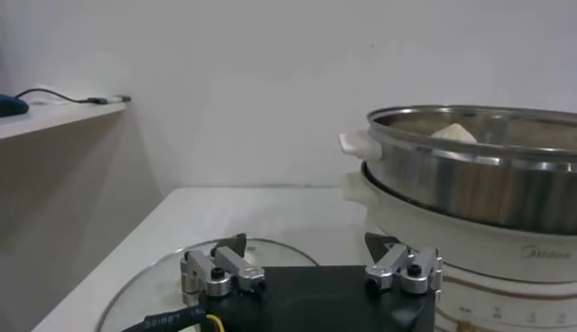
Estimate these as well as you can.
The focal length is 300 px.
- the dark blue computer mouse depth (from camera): 46cm
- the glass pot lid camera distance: 40cm
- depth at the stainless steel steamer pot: 24cm
